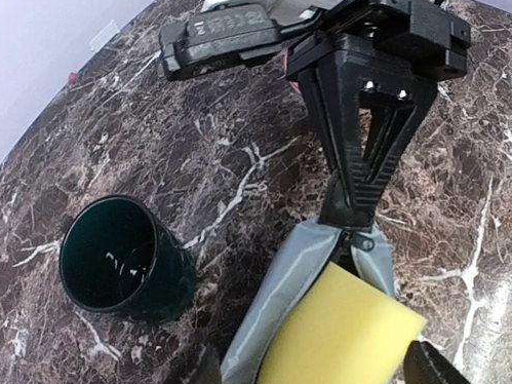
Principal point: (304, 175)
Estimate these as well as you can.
Using camera axes x right, y down, z forward, what displacement in centimetres would take the gripper's fingertips to the grey pouch? -0.5, -1.0, 9.2
Work out the vector from the gripper's fingertips to the dark green cup, giving x, y, z in centimetres along the camera axes x right, y down, z forward. -16.6, 2.9, 19.2
